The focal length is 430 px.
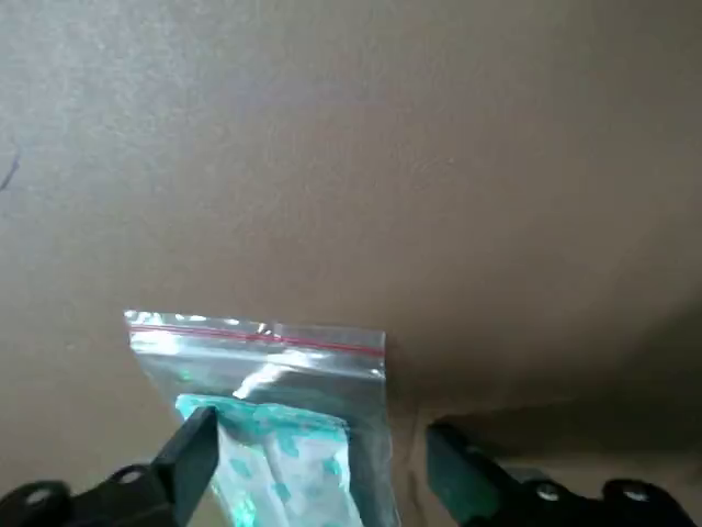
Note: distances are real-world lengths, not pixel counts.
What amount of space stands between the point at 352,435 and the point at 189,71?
4.74 inches

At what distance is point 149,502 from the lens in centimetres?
8.6

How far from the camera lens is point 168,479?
107 millimetres

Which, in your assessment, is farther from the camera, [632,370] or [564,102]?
[632,370]

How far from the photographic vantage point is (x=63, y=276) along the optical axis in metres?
0.14

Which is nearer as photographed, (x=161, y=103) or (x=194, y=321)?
(x=161, y=103)

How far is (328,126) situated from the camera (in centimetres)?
9.2

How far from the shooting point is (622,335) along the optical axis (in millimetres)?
103

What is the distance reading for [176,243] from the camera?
0.394 feet

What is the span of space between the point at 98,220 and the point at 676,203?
0.471 ft

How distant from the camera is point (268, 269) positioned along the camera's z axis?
0.12m

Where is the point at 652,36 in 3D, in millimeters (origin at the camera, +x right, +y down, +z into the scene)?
(50, -38, 71)

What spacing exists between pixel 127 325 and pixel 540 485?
0.13m

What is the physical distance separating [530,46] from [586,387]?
0.287 feet

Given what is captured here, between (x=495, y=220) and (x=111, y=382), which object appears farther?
(x=111, y=382)

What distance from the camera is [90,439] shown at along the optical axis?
0.653ft

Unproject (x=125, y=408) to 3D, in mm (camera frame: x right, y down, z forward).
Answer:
(-95, 60, 176)
